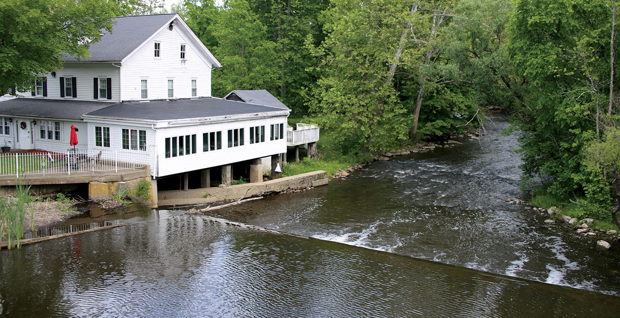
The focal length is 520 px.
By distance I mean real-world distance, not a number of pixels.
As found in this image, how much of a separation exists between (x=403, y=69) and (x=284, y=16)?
40.4 ft

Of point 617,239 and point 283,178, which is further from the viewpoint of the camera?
point 283,178

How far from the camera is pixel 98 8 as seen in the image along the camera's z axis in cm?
2733

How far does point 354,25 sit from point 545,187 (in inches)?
766

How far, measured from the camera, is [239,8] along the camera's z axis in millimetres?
48219

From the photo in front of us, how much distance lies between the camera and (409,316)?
15430 mm

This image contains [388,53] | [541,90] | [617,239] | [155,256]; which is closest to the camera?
[155,256]

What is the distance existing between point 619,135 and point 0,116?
107 ft

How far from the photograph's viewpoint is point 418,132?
49375mm

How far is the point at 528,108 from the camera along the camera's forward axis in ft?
93.9

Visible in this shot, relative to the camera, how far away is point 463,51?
3125 cm

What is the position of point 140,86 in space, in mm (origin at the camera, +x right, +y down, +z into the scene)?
(-10078, -4306, 31141)

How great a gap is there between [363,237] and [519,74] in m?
12.9

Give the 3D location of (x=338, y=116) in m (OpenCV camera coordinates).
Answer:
(2.26, -3.30, 41.00)

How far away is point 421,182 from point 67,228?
2087 centimetres

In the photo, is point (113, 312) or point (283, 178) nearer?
point (113, 312)

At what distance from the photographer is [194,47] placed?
116 feet

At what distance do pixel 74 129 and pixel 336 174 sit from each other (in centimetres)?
1706

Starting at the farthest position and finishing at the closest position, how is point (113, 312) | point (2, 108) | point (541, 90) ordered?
1. point (2, 108)
2. point (541, 90)
3. point (113, 312)

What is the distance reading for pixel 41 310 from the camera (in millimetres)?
14852

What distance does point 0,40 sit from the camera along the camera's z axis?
2544cm

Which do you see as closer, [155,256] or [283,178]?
[155,256]

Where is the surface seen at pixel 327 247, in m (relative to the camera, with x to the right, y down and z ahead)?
(0.71, 3.57, 21.03)
